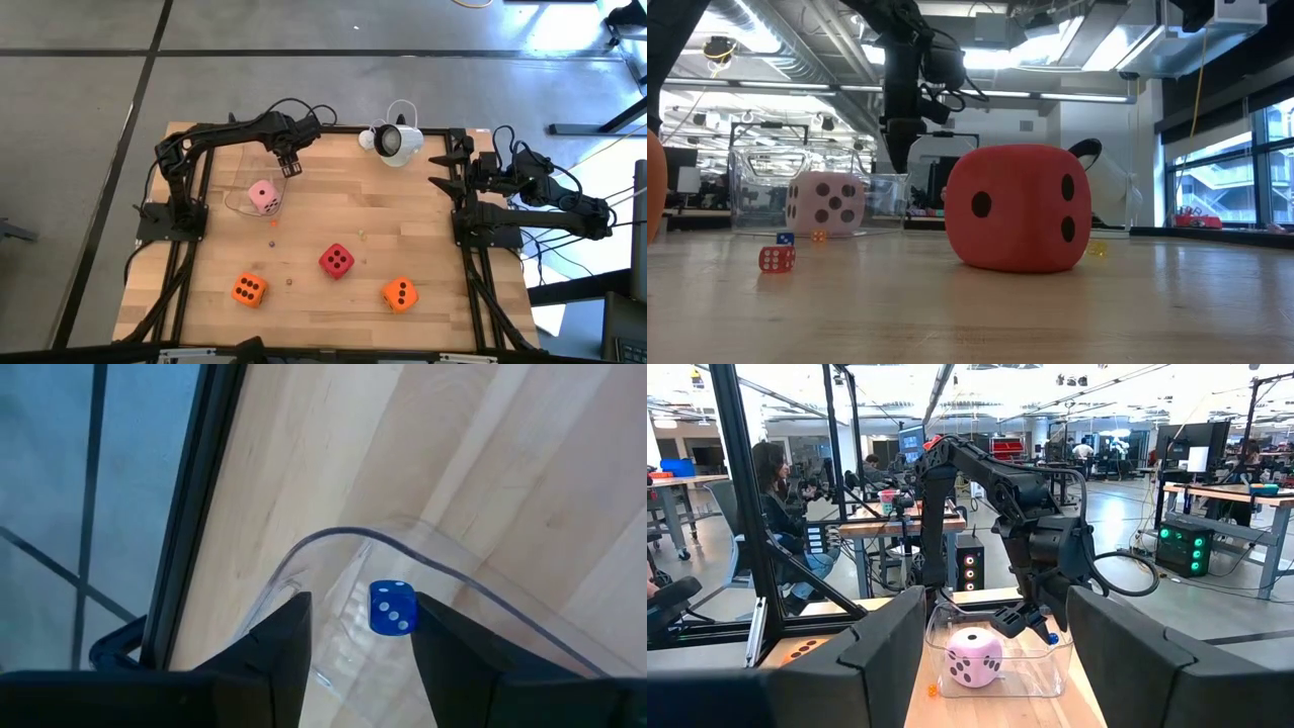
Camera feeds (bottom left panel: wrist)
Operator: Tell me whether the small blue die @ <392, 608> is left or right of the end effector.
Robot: right
